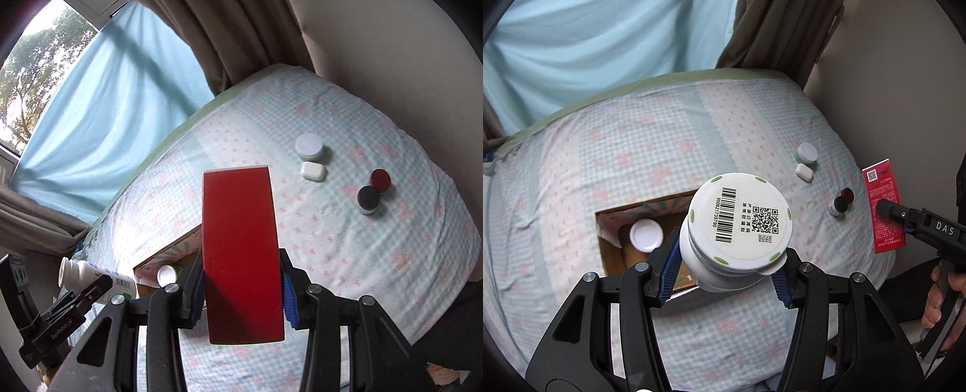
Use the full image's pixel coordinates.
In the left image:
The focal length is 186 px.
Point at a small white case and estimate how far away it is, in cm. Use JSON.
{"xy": [314, 170], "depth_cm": 41.6}
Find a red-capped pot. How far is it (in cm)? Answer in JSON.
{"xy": [379, 180], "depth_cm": 32.1}
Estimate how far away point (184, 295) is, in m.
0.07
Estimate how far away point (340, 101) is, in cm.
45.4
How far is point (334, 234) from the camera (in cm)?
37.2
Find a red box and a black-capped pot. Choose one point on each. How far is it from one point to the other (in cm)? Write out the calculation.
Red box: pixel (241, 256), depth ≈ 9.3 cm
Black-capped pot: pixel (368, 198), depth ≈ 32.1 cm
Difference in the image plane ≈ 26.7 cm
Depth difference = 32.1 - 9.3 = 22.8 cm
Distance = √(difference in the image plane² + depth difference²) = √(26.7² + 22.8²) = 35.1 cm
